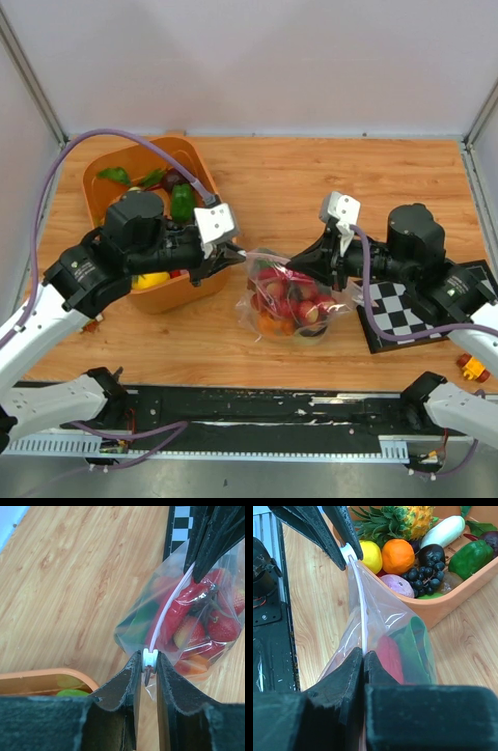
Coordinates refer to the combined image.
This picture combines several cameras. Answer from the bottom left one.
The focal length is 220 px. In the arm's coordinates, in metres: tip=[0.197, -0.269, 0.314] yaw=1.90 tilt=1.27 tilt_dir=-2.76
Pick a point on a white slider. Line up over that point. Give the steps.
White slider: at (149, 658)
Spot straight below the gripper: (175, 696)
Error right in the image ~ 0.002 m
Error up in the image ~ -0.004 m
Image right, in the arm's axes = (cos(yaw), sin(yaw)) = (cos(1.90), sin(1.90)) = (-0.323, 0.946)
Image up, in the arm's axes = (-sin(yaw), cos(yaw)) = (-0.946, -0.323)
Move = error right * image right + error up * image up = 0.002 * (-0.323, 0.946) + (-0.004) * (-0.946, -0.323) = (0.003, 0.003) m
Goal = tip + move = (0.197, -0.269) + (0.003, 0.003) = (0.200, -0.266) m
Distance to move = sqrt(0.003**2 + 0.003**2) = 0.004 m
Lined up before moving (within 0.02 m)? 0.004 < 0.02, so yes
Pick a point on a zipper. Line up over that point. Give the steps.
Zipper: at (164, 612)
Spot straight below the gripper: (175, 696)
Error right in the image ~ 0.010 m (measured in the arm's xy plane; from this camera angle, the point appears left of the landing spot)
Error up in the image ~ 0.032 m
Image right, in the arm's axes = (cos(yaw), sin(yaw)) = (cos(1.90), sin(1.90)) = (-0.323, 0.946)
Image up, in the arm's axes = (-sin(yaw), cos(yaw)) = (-0.946, -0.323)
Move = error right * image right + error up * image up = 0.010 * (-0.323, 0.946) + 0.032 * (-0.946, -0.323) = (-0.034, -0.001) m
Goal = tip + move = (0.197, -0.269) + (-0.034, -0.001) = (0.163, -0.270) m
Distance to move = sqrt((-0.034)**2 + (-0.001)**2) = 0.034 m
Lined up before moving (within 0.02 m)? 0.034 >= 0.02, so no
